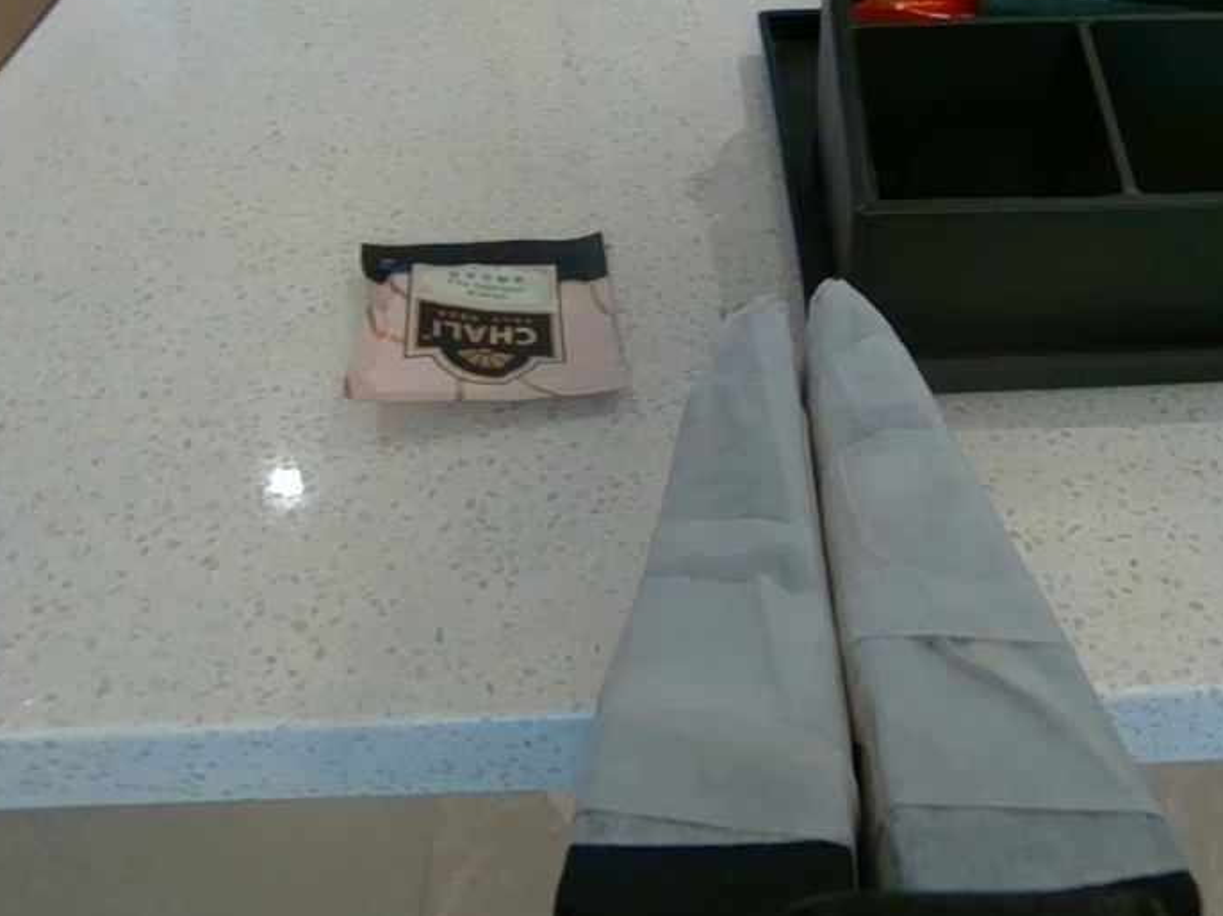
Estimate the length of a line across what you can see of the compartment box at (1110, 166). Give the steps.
Physical size ~ 11.1 cm
Endpoints: (1108, 14), (1113, 344)
Size in the image = sqrt((1113 - 1108)**2 + (344 - 14)**2) = 330 px
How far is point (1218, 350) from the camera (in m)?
0.37
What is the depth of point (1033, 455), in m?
0.36
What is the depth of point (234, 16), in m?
0.58
